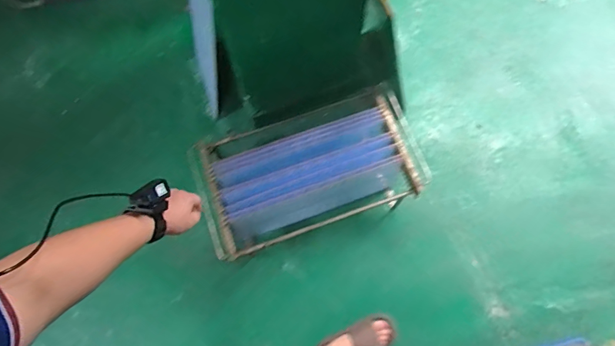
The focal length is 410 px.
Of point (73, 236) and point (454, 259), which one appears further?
point (454, 259)

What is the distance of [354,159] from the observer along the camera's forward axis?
1.320 meters

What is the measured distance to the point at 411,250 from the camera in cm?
142.0

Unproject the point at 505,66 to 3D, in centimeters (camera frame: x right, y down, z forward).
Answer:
(81.1, -43.7, 169.8)

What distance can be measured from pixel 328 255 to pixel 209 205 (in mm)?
432

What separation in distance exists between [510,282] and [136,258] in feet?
4.236

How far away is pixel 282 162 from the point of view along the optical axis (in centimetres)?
129.6

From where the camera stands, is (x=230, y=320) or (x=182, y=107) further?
(x=182, y=107)

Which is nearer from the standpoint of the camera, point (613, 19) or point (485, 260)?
point (485, 260)

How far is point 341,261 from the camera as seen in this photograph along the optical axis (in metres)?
1.406

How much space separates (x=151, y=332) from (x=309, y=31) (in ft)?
3.634

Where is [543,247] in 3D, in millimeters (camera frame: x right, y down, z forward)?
(826, 260, 1451)

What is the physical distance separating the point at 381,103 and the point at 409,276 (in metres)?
0.587

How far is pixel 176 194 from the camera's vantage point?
679mm

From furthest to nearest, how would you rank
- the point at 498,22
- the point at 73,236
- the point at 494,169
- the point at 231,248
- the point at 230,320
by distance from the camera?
the point at 498,22
the point at 494,169
the point at 230,320
the point at 231,248
the point at 73,236

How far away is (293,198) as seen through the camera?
1306 mm

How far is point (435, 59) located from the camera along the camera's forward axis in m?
1.762

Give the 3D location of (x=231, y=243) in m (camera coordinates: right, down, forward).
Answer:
(-0.228, 0.213, 1.248)

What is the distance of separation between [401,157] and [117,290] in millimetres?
1069

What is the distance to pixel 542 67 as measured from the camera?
5.444 ft

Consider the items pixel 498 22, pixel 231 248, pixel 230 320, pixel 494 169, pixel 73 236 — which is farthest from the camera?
pixel 498 22

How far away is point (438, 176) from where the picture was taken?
1.540m

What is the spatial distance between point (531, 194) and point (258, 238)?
0.995m
